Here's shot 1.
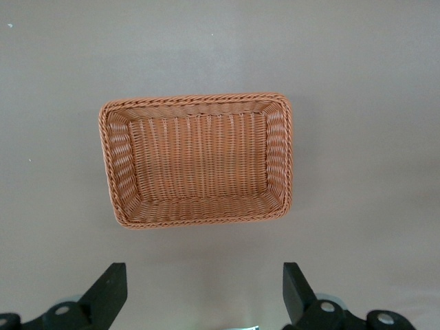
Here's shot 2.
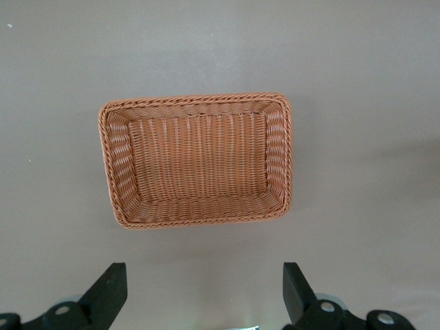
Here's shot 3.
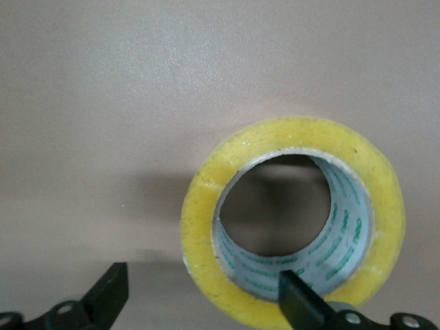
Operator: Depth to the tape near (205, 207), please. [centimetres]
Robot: 12.2 centimeters
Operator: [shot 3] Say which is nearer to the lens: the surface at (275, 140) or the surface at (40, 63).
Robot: the surface at (275, 140)
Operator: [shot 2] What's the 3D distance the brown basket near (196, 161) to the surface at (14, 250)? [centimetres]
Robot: 43.7 centimeters
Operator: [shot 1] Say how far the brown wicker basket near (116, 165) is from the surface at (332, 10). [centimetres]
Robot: 50.2 centimeters
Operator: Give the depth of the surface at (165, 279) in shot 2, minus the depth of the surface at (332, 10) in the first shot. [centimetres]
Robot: 10.7 centimeters
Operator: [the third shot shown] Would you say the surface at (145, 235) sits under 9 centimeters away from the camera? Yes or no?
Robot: no
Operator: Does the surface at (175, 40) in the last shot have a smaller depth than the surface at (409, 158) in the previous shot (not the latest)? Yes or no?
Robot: yes
